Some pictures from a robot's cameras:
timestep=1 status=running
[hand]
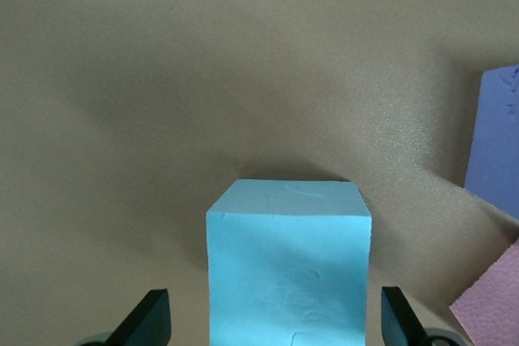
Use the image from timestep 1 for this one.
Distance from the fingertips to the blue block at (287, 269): 1.6 in.
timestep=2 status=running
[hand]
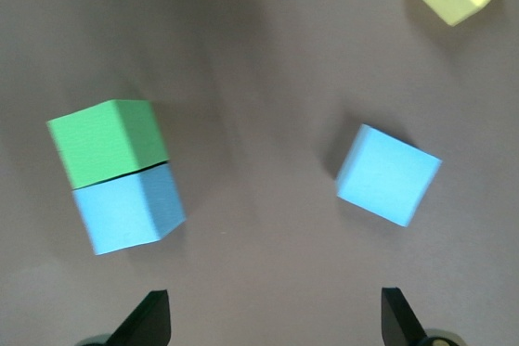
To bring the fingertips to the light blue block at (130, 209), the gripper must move 5.0 in to the left, 0.3 in up and 5.2 in forward.
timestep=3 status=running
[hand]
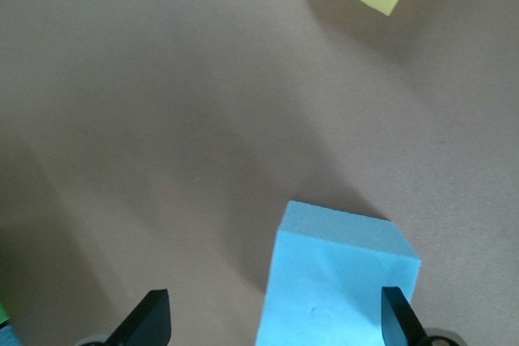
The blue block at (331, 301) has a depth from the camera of 5.8 in.
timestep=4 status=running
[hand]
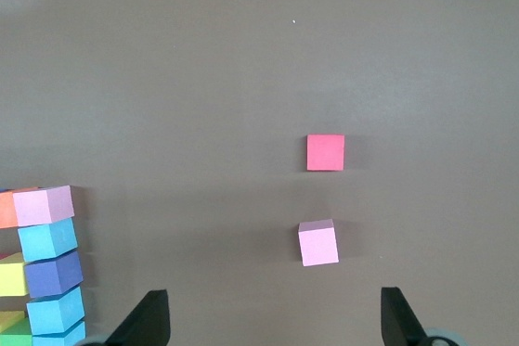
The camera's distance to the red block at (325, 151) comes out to 23.2 in.
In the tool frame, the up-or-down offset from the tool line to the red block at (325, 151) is 1.2 in up.
